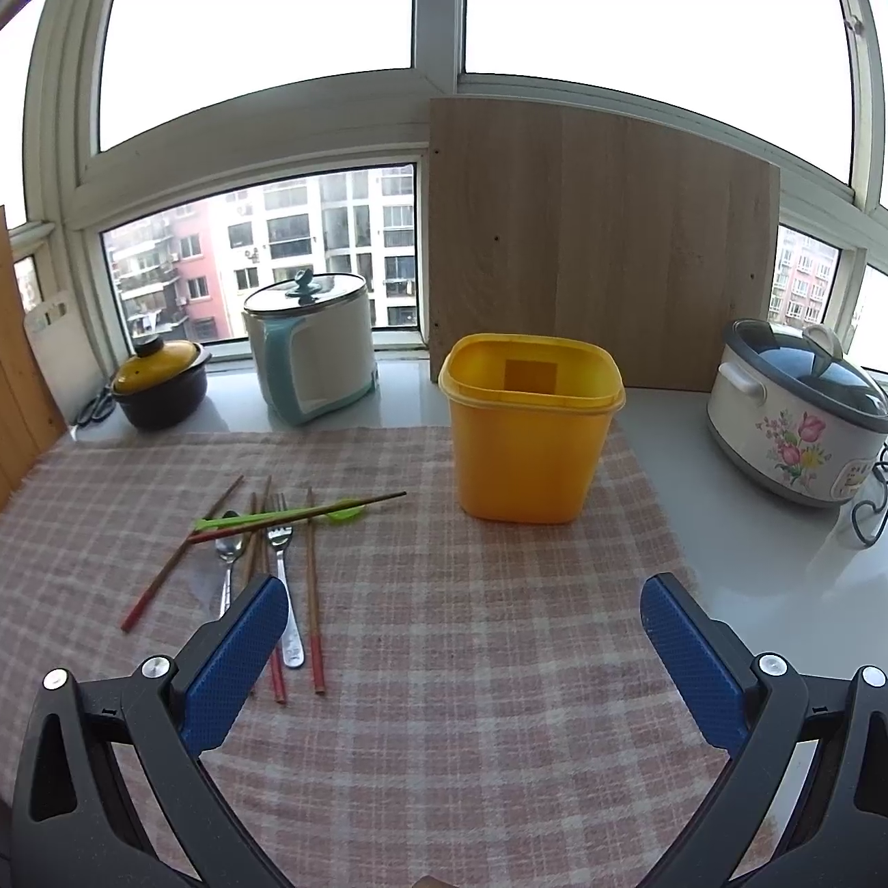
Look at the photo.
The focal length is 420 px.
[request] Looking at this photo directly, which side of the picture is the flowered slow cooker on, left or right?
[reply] Right.
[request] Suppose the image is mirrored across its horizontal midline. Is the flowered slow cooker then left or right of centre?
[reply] Right.
